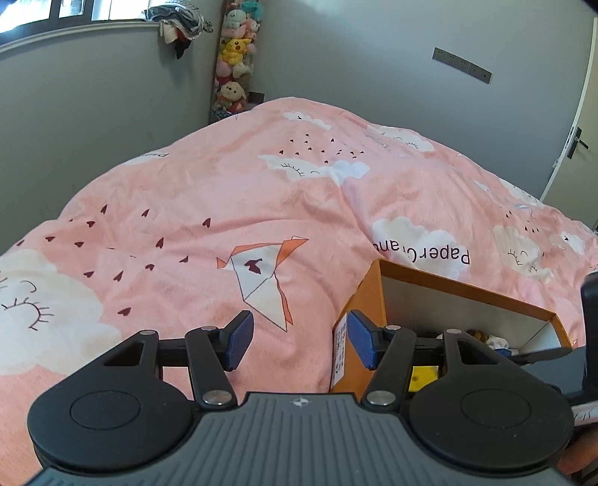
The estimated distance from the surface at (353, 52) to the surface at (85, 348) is 197.3 centimeters.
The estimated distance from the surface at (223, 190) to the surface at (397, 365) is 37.5 centimeters.
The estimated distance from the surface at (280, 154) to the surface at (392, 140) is 48.2 centimeters.
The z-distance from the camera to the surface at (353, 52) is 148.1 centimeters.
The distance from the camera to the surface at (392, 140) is 88.3 centimeters.
